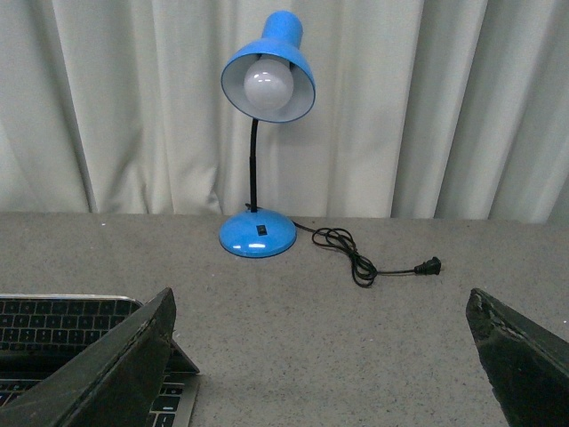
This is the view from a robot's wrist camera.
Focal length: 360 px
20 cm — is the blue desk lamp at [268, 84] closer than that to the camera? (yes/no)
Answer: No.
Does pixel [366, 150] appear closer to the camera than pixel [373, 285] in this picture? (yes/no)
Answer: No.
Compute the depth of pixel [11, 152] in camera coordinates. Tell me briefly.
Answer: Looks like 63.8 cm.
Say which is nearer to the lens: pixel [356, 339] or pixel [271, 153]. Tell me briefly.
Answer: Looks like pixel [356, 339].
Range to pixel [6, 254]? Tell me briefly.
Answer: Close to 59.3 cm.
